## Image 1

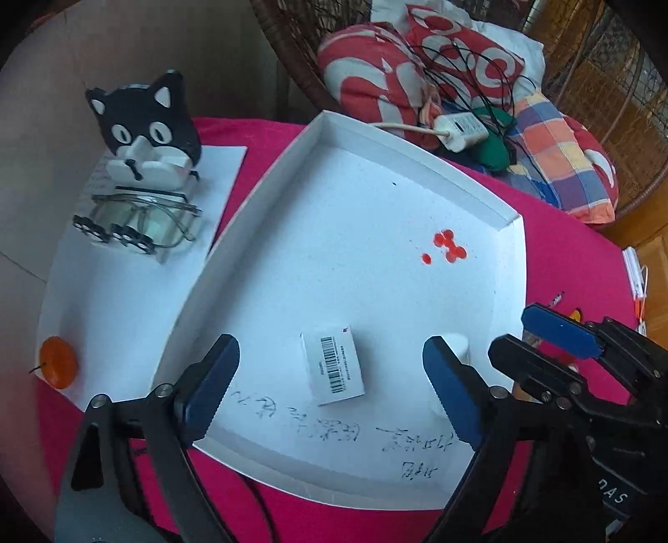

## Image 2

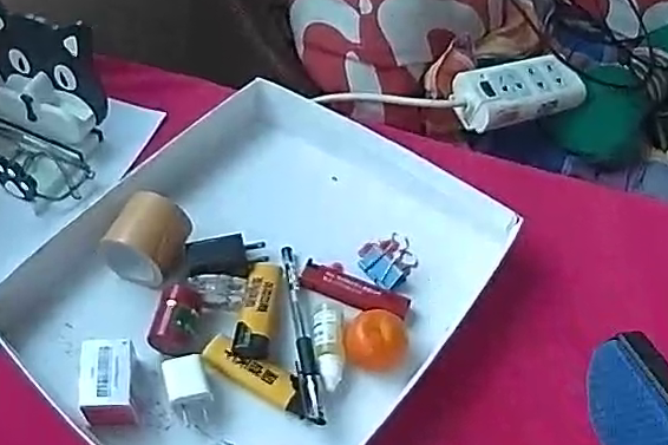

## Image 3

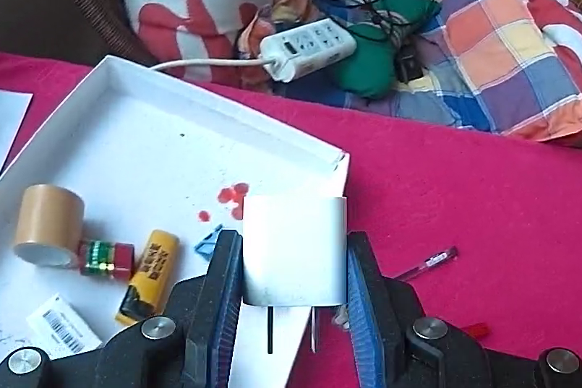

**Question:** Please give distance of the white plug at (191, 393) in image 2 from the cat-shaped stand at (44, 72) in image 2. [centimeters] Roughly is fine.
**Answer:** About 30 cm

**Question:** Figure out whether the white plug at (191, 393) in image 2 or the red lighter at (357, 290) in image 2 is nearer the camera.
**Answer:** The white plug

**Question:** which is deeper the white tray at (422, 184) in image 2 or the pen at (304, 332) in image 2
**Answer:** The white tray

